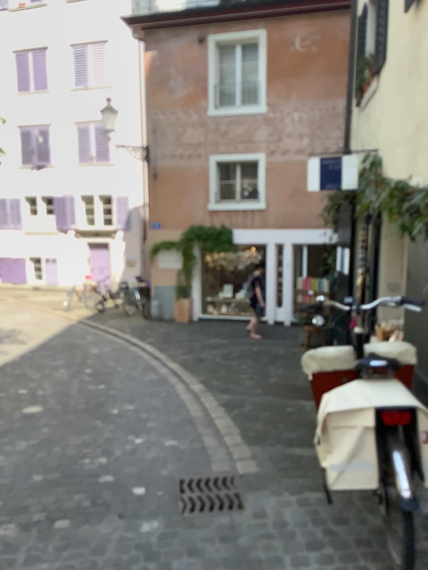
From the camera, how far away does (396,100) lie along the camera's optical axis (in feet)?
14.5

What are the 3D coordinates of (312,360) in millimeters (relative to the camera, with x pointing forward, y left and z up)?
(2961, -619, -494)

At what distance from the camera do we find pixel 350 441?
1.87 metres

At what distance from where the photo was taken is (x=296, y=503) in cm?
262

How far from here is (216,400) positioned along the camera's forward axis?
15.7 feet

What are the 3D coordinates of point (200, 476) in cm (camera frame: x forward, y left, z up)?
(304, 9, -127)

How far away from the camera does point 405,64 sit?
4168 millimetres

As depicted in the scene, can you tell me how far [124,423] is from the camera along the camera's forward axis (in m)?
4.17

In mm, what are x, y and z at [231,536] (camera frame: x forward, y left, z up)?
(2344, -85, -1279)

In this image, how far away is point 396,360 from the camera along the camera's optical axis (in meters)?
2.06

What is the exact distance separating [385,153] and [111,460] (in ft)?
12.6

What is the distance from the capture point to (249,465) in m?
3.16

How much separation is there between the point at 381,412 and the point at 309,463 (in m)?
1.44

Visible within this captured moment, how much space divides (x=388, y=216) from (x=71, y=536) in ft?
9.62

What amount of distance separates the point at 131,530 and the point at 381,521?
128 centimetres

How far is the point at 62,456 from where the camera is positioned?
3436 millimetres

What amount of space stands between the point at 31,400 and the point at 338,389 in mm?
3870
